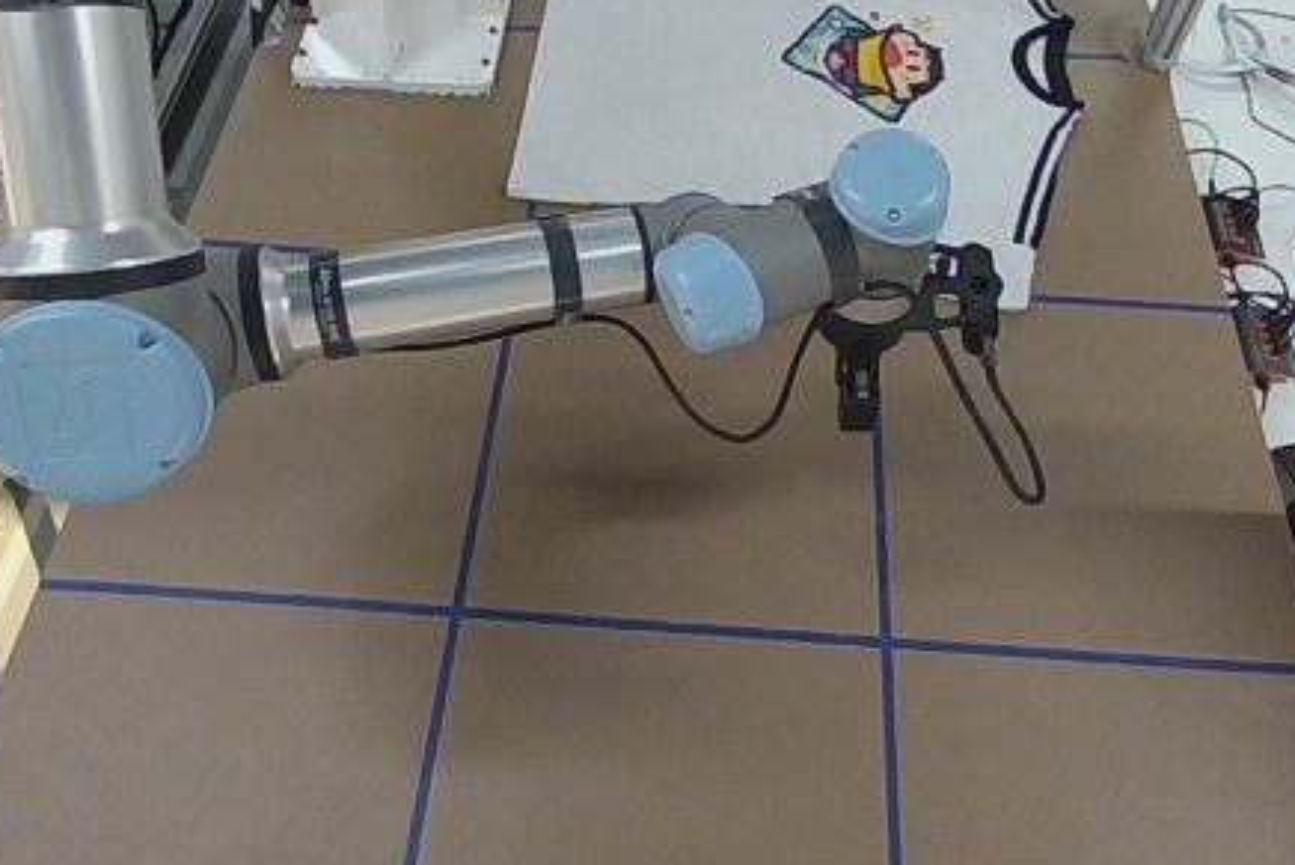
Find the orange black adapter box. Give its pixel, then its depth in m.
(1231, 218), 1.383 m
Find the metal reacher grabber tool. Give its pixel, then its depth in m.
(1243, 43), 1.620 m
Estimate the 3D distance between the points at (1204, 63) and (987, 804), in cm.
114.4
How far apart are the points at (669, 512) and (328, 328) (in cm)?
44.5
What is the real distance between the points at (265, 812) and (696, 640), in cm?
39.2
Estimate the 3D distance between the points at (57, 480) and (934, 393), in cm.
83.6
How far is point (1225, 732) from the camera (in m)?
0.962
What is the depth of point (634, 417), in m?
1.138
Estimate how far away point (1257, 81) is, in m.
1.574
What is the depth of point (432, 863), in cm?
90.3
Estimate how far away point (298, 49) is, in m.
1.448
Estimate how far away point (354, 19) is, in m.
1.456
